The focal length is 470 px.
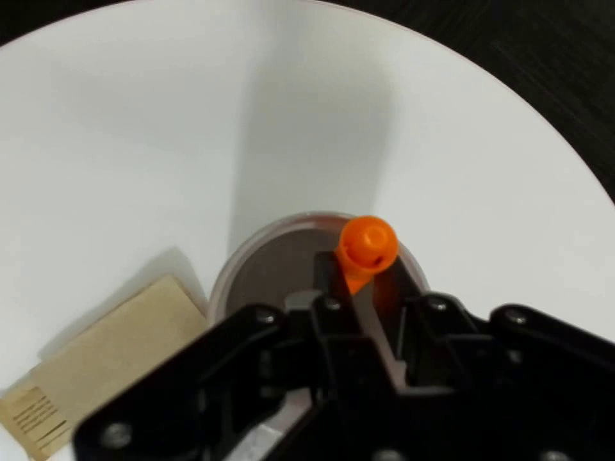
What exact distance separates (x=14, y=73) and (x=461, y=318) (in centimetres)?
29.5

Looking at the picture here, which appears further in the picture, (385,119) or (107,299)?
(385,119)

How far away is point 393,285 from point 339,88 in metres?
0.198

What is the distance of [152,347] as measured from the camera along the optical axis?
0.271 m

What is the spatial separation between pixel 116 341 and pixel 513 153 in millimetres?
284

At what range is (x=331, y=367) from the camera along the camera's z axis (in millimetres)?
95

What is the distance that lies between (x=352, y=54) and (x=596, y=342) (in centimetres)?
24.7

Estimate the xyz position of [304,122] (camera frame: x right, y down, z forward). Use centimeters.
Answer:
(-0.2, -7.0, 30.7)

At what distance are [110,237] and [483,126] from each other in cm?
25.6

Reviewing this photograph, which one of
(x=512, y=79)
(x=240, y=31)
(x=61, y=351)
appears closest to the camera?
(x=61, y=351)

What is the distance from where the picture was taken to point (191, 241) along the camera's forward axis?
0.960 feet

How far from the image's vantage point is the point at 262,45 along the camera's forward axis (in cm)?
30.3

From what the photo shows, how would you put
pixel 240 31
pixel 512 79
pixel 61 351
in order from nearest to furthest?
pixel 61 351 < pixel 240 31 < pixel 512 79

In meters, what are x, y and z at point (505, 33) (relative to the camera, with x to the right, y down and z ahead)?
(0.478, -0.480, 1.189)

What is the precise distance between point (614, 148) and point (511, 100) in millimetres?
1094

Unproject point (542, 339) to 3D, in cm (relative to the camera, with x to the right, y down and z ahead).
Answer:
(5.5, 2.6, 11.5)

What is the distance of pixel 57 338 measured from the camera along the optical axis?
278 millimetres

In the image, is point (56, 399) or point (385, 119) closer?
point (56, 399)

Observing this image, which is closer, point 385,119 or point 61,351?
point 61,351

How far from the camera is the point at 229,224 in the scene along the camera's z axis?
0.974 ft

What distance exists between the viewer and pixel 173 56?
0.964ft

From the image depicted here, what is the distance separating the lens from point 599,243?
33.9cm

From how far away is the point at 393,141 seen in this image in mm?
317
